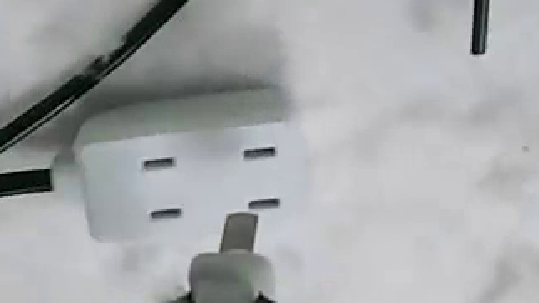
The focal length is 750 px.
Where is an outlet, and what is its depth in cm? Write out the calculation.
Pixel: (178, 164)
Edges: (82, 181), (305, 153)
Apparent size = √((305 − 82)² + (181 − 153)²) = 225 px
Actual size ≈ 5.3 cm
Distance = focal length × actual size ÷ apparent size = 750 × 5.3 ÷ 225 = 17.7 cm
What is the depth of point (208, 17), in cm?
17.8
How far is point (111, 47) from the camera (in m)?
0.180
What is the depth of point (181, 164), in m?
0.177
